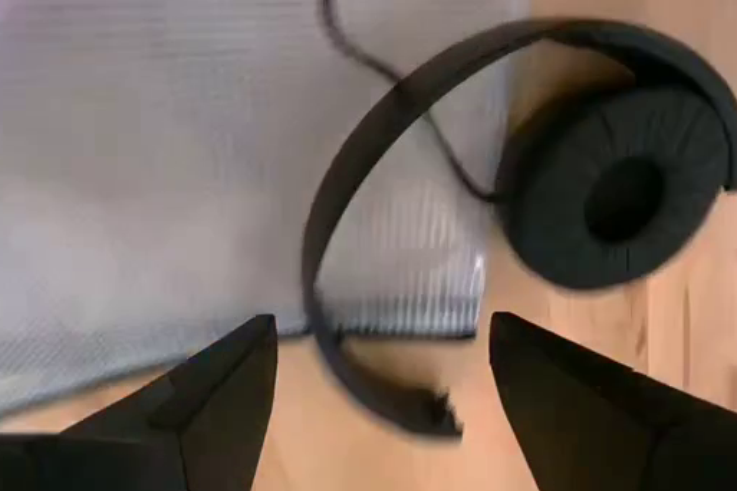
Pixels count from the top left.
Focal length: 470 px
Operator: Estimate how much forward motion is left before the fingertips come level with the headband @ (x=348, y=183). No need to be exact.
Robot: approximately 58 mm
Operator: How far left or right of the fingertips is the headband @ (x=348, y=183)? No need to be exact.
Robot: 9 mm to the left
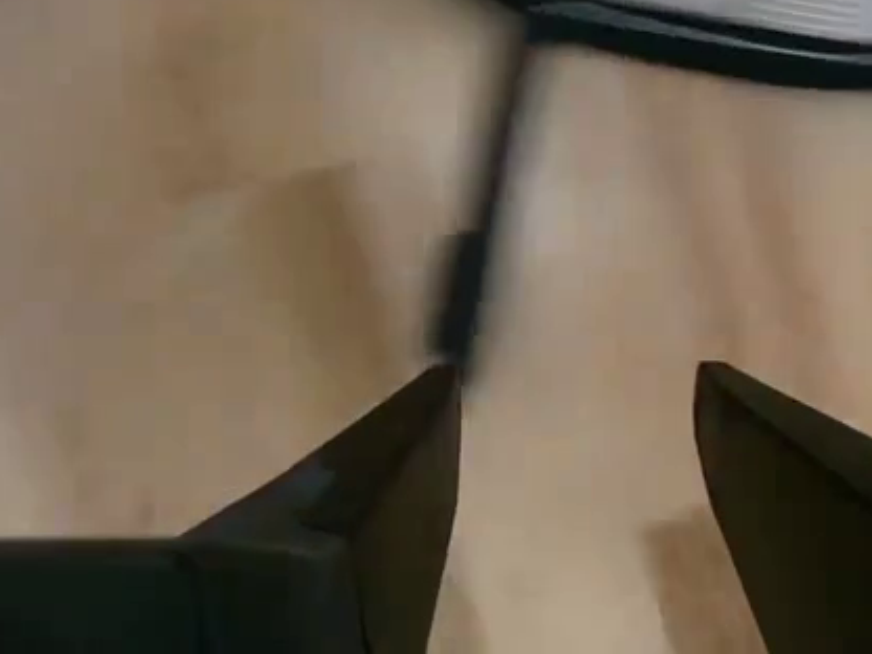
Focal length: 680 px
Operator: Estimate how much forward motion is left before the fingertips come level with the pen @ (x=483, y=214). No need to be exact.
Robot: approximately 61 mm
Operator: How far left or right of the fingertips is the pen @ (x=483, y=214)? No need to be exact.
Robot: 19 mm to the left
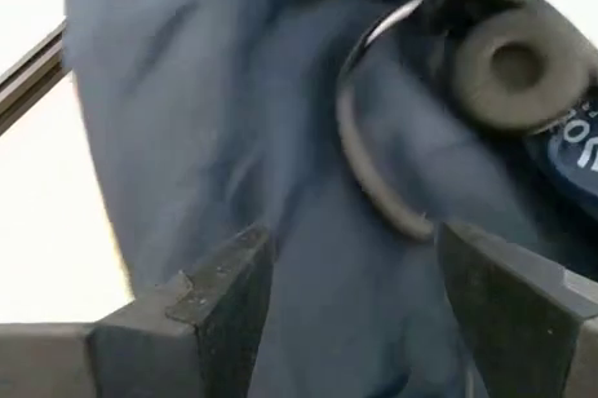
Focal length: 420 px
Operator: Estimate how much forward motion is left before the fingertips come level with the white logo @ (x=592, y=145). No need to be exact.
Robot: approximately 98 mm
Operator: How far left or right of the fingertips is the white logo @ (x=592, y=145)? No need to be exact.
Robot: 120 mm to the right
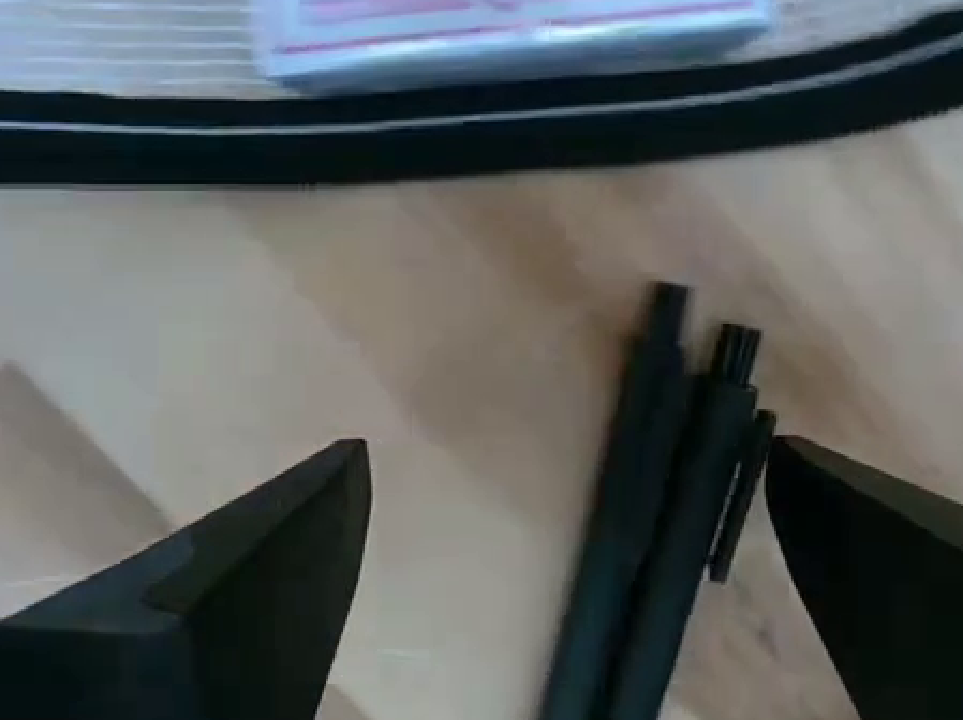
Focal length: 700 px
Operator: Estimate how much forward motion is left before the fingertips come level with the dark pens @ (x=655, y=508). No need to be exact.
Robot: approximately 5 mm
Operator: How far left or right of the fingertips is the dark pens @ (x=655, y=508)? No need to be exact.
Robot: 14 mm to the right
